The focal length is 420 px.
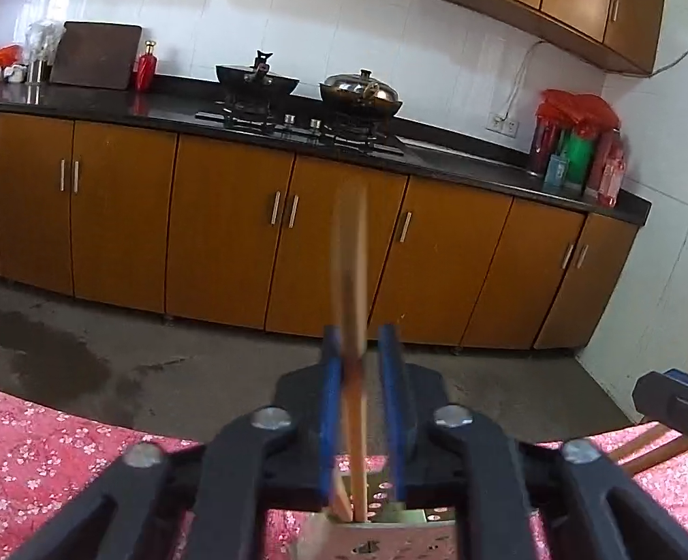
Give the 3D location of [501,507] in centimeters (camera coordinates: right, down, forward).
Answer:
(2.4, 3.7, 5.6)

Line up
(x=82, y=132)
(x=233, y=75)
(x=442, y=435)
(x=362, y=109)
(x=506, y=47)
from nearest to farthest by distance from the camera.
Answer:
(x=442, y=435) → (x=82, y=132) → (x=233, y=75) → (x=362, y=109) → (x=506, y=47)

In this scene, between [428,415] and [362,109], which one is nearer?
[428,415]

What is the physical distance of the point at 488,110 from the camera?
1.771 meters

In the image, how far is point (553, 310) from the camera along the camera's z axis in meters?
1.662

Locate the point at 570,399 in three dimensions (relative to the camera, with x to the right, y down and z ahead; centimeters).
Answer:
(95.9, 53.6, 156.2)

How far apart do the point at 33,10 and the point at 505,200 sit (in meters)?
2.266

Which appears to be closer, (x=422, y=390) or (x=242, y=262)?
(x=422, y=390)

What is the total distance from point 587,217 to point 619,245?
0.275 meters

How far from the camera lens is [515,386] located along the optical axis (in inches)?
62.73

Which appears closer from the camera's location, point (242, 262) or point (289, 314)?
point (242, 262)

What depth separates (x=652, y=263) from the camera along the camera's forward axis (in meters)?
1.456

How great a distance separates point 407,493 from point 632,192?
207.0cm

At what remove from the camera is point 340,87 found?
1343 mm

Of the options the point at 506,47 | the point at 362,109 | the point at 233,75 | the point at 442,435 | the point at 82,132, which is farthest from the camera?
the point at 506,47

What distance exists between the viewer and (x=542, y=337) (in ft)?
5.671

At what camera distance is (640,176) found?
1541 millimetres

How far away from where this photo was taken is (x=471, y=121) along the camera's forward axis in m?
1.785

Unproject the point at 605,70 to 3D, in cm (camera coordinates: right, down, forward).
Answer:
(139.5, -107.9, 170.3)

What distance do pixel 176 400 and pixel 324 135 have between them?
97.2 cm

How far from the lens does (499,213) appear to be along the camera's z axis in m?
1.408

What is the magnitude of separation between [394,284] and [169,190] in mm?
828

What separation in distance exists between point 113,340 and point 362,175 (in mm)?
1023
